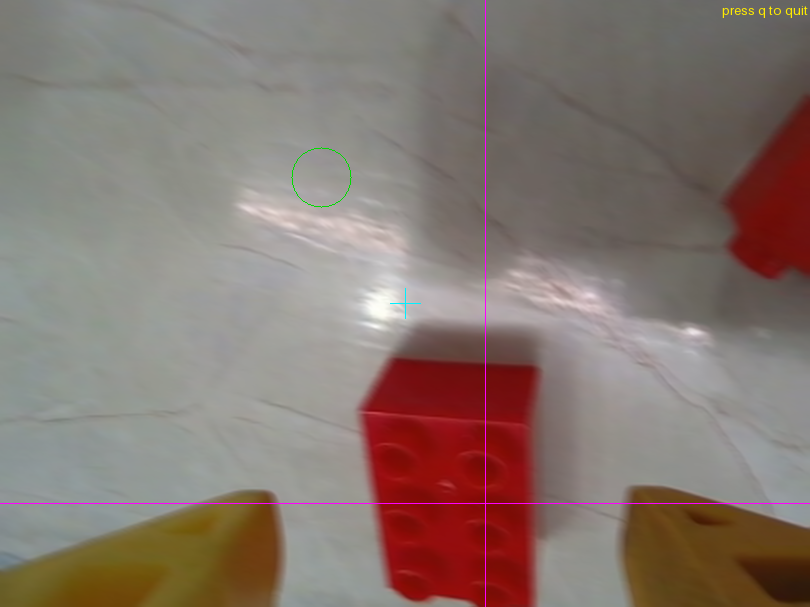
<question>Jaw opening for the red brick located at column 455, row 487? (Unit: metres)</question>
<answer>Approx. 0.031 meters</answer>
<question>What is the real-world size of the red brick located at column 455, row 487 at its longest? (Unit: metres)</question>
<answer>Approx. 0.049 meters</answer>
